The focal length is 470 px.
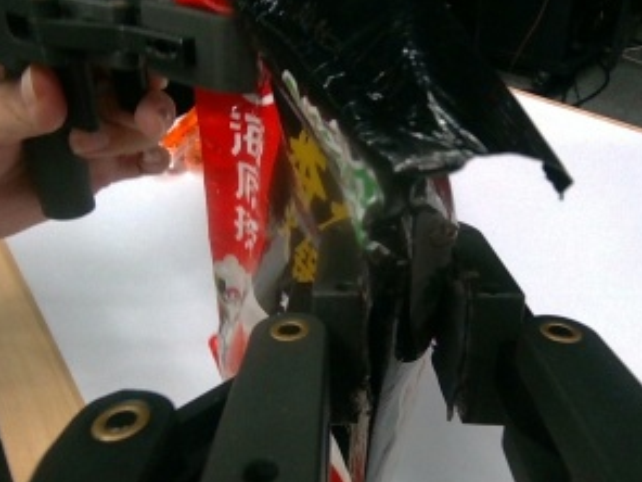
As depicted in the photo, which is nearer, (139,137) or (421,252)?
(421,252)

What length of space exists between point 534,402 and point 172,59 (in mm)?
142

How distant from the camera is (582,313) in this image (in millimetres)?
301

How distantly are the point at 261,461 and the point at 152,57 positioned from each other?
0.142 m

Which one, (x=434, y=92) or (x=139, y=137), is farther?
(x=139, y=137)

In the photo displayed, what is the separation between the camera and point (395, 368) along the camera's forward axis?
87mm

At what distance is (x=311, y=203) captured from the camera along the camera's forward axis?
0.355ft

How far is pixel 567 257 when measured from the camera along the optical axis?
0.337 m

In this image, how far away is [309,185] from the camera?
0.105 m

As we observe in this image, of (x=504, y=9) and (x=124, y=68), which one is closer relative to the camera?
(x=124, y=68)

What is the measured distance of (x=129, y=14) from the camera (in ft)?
0.506

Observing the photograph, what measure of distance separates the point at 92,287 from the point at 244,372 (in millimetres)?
392

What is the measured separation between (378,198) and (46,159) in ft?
0.647

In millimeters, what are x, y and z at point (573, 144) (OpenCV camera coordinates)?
(237, -91, 426)

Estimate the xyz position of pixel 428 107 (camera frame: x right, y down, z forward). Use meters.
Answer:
(0.016, -0.020, 0.070)

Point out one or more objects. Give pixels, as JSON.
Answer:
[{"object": "crumpled black film", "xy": [380, 107]}]

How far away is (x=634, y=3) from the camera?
1.338 meters

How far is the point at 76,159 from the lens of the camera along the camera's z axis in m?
0.222
